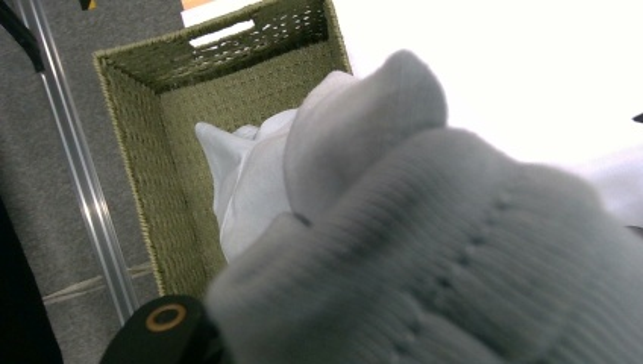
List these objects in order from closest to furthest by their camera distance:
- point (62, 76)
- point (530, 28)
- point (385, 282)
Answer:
1. point (385, 282)
2. point (530, 28)
3. point (62, 76)

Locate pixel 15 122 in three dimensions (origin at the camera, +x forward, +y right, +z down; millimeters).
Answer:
(1130, -1057, -208)

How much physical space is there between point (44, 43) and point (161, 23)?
15.62 inches

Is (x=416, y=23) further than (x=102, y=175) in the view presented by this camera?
No

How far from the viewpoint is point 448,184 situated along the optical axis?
64mm

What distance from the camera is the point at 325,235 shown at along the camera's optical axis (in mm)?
66

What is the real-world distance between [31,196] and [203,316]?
4.755 feet

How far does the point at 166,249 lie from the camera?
1.201 feet

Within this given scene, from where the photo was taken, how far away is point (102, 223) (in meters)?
1.12

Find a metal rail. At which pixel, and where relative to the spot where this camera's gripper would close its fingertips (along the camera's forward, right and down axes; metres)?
(82, 188), offset (1.006, -0.829, 0.015)

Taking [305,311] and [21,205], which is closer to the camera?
[305,311]

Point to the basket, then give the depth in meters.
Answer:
[137, 152], 0.364 meters

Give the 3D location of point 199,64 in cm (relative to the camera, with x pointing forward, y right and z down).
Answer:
(41.6, -15.5, -14.9)

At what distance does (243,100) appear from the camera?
1.464ft

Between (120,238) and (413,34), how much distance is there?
44.79 inches

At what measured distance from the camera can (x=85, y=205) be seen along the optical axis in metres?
1.12

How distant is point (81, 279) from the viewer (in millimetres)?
1135

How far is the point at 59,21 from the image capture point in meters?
1.11

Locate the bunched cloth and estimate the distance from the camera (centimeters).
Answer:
(425,251), 6.1 centimeters
